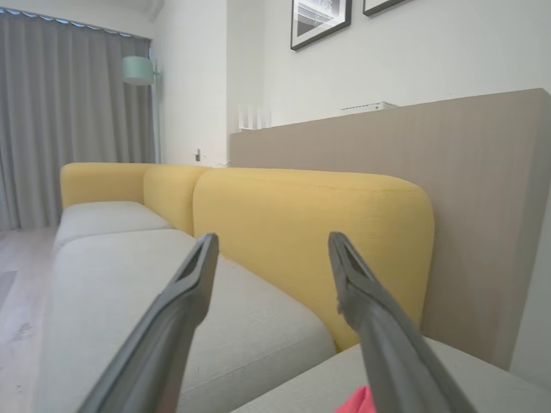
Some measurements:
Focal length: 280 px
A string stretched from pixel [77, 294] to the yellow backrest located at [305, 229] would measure 2.0 feet.
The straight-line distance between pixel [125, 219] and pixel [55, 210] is 6.0 feet.
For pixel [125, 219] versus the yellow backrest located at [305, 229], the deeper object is pixel [125, 219].
